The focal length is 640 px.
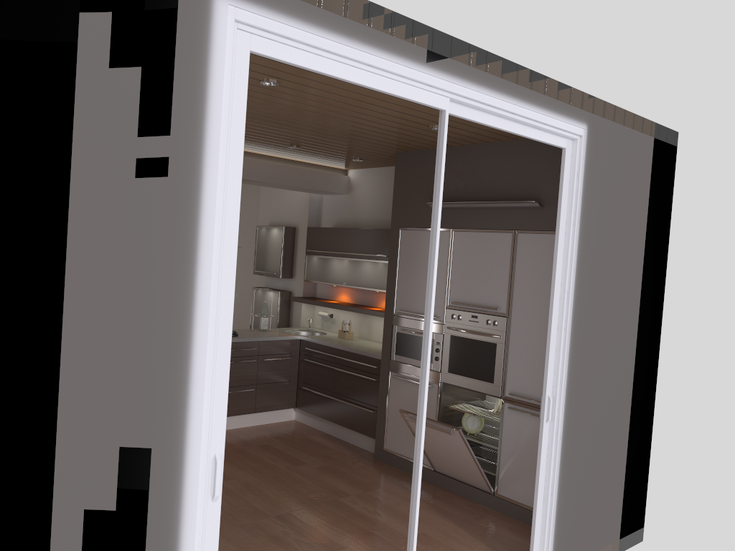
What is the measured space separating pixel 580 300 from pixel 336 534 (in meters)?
2.11

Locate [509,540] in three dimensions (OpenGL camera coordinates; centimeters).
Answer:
(93, -173, -416)

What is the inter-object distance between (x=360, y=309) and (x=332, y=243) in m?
0.81

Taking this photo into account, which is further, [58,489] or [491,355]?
[491,355]

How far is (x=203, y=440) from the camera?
2.18 m

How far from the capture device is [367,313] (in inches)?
245

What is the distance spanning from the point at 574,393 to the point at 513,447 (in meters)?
0.97

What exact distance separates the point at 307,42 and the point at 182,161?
2.24 ft

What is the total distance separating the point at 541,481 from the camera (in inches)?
146

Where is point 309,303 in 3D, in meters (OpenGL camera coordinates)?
(-0.63, -0.30, -6.91)

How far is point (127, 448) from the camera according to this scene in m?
2.00

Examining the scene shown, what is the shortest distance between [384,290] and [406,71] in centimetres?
348

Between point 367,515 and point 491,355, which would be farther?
point 491,355

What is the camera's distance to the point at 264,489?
15.5 ft

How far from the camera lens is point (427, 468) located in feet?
16.9

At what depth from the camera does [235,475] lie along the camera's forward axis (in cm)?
498

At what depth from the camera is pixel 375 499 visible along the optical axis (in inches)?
185

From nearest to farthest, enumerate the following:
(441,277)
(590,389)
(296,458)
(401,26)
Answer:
(401,26)
(590,389)
(441,277)
(296,458)

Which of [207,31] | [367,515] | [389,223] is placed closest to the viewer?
[207,31]

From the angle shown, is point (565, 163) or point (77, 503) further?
point (565, 163)

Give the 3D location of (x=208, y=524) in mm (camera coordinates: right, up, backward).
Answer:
(-560, -876, -2242)

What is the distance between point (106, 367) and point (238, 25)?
1.21 metres

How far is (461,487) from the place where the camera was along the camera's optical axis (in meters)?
4.88
